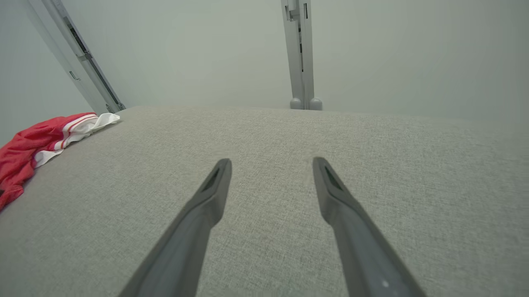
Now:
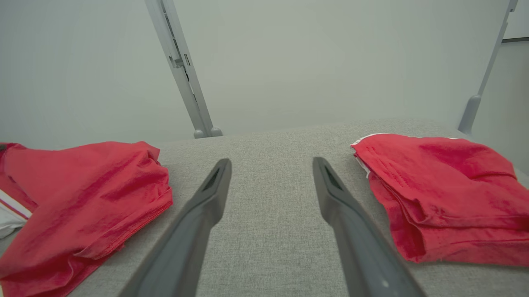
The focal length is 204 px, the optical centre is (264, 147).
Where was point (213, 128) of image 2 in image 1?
[313, 99]
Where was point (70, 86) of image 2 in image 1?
[182, 36]
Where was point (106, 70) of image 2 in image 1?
[216, 20]
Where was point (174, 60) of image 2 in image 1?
[289, 11]
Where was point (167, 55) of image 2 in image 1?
[283, 4]
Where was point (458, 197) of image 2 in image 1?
out of view
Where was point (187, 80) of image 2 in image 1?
[299, 37]
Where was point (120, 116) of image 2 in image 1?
[222, 72]
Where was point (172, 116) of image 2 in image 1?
[272, 79]
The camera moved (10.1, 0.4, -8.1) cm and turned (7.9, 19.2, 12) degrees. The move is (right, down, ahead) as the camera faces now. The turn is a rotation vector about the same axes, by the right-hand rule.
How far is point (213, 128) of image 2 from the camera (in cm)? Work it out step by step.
Match in image 1: (313, 99)
Lens distortion: small
Without the rotation = (313, 99) rotated by (-7.9, -19.2, -12) degrees = (236, 127)
Parallax in x = 236 - 213 = 23 px
Pixels from centre = 236 - 264 = -28 px
Depth = (focal length * move right - pixels from centre * move ahead) / parallax = (204 * 10.1 - (-28) * (-8.1)) / 23 = (2060.4 - 226.8) / 23 = 1833.6 / 23 = 79.7 cm
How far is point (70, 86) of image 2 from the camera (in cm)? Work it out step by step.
Match in image 1: (182, 36)
Lens distortion: too large to triangulate
Estimated depth ~ 69.8 cm
